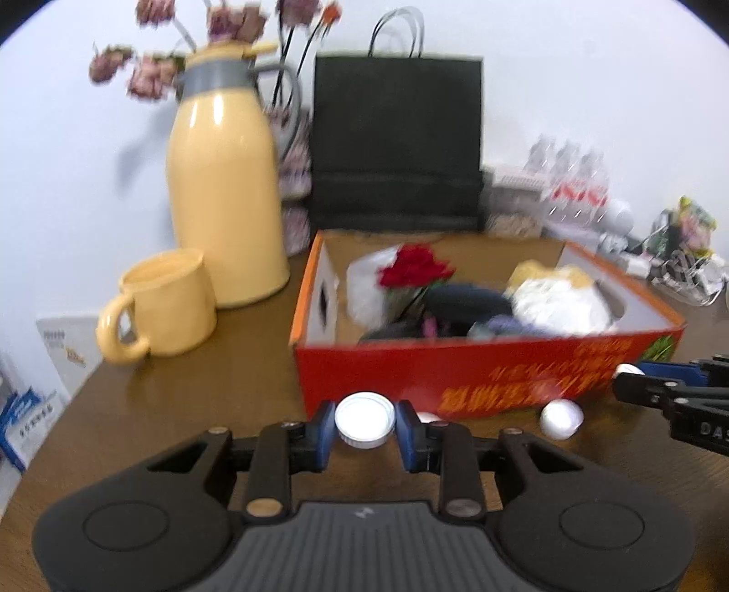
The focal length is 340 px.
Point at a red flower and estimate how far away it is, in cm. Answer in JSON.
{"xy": [417, 267], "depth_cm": 25.4}
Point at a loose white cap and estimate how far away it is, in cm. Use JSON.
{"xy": [562, 419], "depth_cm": 20.5}
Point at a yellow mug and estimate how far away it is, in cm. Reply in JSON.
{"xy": [160, 305], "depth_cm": 26.9}
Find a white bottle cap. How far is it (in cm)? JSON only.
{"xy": [365, 424], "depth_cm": 14.7}
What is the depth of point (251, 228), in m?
0.352
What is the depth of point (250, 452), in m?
0.094
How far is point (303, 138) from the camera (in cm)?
44.9
